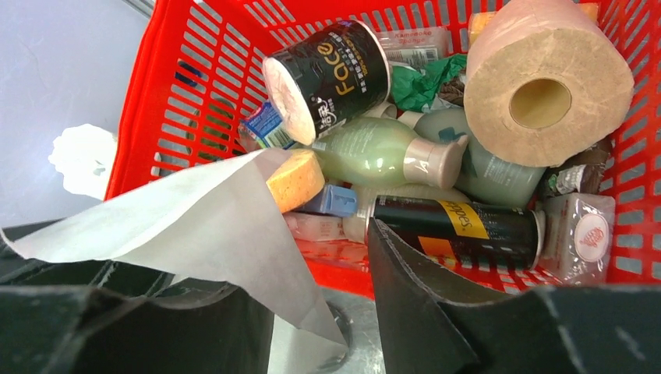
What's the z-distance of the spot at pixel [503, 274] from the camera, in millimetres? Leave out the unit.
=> 276
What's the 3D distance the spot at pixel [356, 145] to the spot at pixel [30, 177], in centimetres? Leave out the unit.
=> 64.0
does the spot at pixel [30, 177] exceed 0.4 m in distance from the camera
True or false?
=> true
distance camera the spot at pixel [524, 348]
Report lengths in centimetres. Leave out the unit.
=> 3.8
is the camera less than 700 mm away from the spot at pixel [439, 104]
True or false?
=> true
